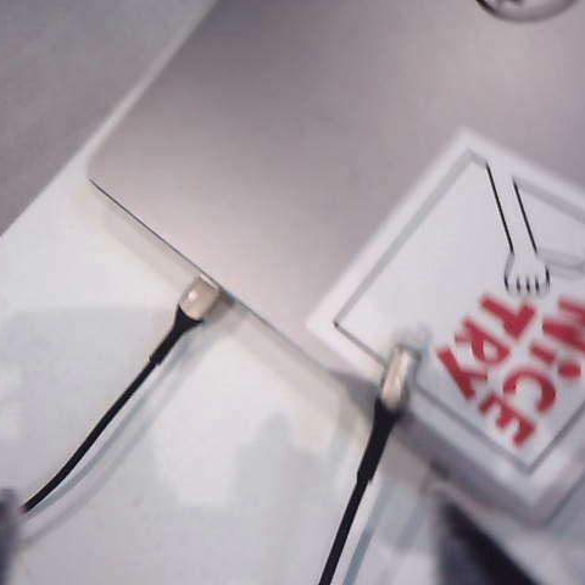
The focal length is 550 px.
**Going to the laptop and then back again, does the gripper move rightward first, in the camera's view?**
yes

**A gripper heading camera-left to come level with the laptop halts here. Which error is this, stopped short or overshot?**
overshot

